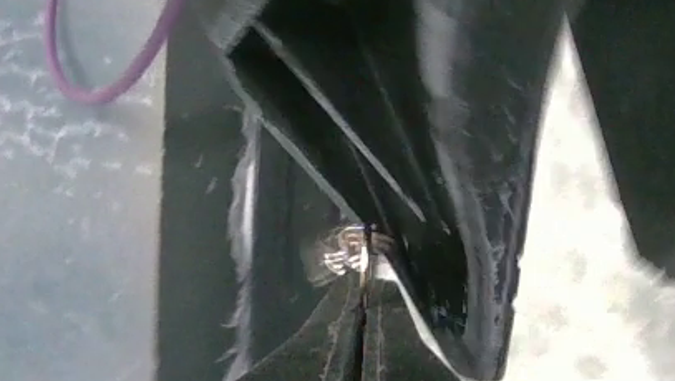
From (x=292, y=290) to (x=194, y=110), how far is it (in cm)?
11.5

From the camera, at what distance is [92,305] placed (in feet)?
1.39

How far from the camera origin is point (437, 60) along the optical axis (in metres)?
0.08

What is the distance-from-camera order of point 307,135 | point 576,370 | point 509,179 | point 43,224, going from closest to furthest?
point 509,179 → point 307,135 → point 576,370 → point 43,224

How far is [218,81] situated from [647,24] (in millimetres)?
298

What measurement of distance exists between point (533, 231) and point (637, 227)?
19.1 cm

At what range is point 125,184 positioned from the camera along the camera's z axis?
423mm

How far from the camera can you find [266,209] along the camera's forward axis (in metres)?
0.39

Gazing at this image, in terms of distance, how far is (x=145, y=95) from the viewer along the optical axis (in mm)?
422

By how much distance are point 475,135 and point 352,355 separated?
36mm

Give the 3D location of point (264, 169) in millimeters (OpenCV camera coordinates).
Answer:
(-38, -11, 394)

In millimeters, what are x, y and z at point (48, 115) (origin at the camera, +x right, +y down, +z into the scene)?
(-171, -45, 443)

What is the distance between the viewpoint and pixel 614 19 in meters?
0.14

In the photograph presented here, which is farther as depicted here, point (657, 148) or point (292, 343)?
point (657, 148)

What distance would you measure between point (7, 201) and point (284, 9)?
38.9 cm

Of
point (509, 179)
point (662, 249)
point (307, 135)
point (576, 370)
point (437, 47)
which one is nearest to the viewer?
point (437, 47)

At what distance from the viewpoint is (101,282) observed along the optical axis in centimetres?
42.3

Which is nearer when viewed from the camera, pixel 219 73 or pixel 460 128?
pixel 460 128

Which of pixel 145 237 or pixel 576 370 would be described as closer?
pixel 576 370

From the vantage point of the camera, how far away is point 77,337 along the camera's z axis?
0.42 meters

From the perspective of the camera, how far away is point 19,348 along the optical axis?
0.44 metres

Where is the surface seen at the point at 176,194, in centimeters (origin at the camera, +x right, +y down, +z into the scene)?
(-8.9, 0.2, 40.9)

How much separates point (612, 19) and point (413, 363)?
0.09 metres
